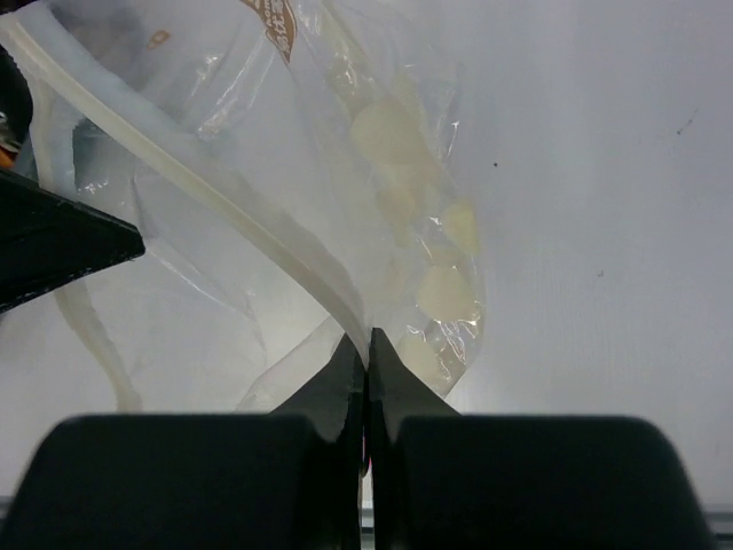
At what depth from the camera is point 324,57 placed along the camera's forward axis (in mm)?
377

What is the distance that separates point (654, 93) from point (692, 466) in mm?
294

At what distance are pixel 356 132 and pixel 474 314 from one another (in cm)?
18.1

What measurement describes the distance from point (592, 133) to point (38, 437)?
0.575 meters

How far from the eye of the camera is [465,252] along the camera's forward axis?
0.368 meters

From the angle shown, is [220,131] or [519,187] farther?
[220,131]

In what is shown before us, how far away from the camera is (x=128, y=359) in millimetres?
411

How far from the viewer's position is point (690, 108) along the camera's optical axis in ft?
1.109

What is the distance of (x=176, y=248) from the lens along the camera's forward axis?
408 mm

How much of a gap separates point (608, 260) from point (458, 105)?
0.172 metres

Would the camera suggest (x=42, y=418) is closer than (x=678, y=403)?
No

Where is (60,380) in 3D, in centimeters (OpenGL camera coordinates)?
(-29.4, -10.4, -43.2)

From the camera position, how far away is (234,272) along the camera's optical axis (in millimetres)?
402

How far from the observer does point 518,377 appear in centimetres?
36.6

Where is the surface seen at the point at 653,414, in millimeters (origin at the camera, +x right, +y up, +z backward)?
(230, -112, -350)

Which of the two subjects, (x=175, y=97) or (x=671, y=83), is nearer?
(x=671, y=83)

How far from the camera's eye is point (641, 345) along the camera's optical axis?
0.349 meters

